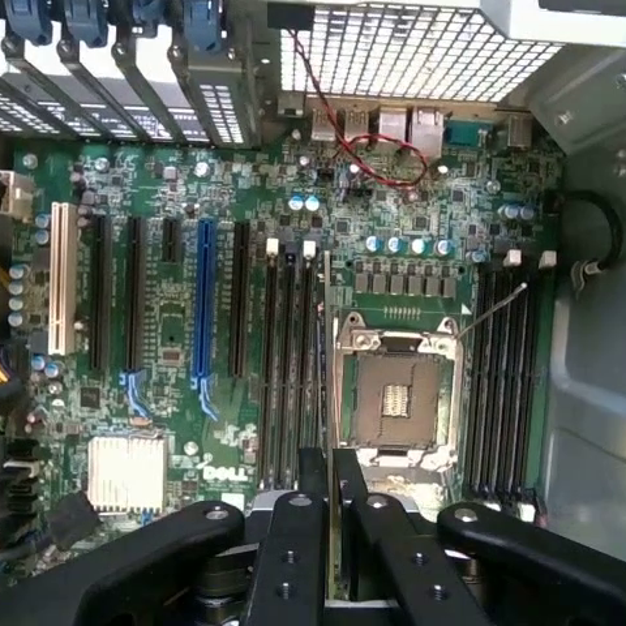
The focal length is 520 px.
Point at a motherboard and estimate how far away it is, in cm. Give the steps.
Location: (185, 277)
Opposite edges: (24, 348), (549, 321)
Size in the image = √((549 - 24)² + (348 - 321)²) = 526 px
True size ≈ 31.1 cm
Depth = focal length · true size / size in the image = 520 · 31.1 / 526 = 30.7 cm
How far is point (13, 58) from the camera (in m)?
0.190
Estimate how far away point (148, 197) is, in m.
0.300
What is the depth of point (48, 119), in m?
0.262
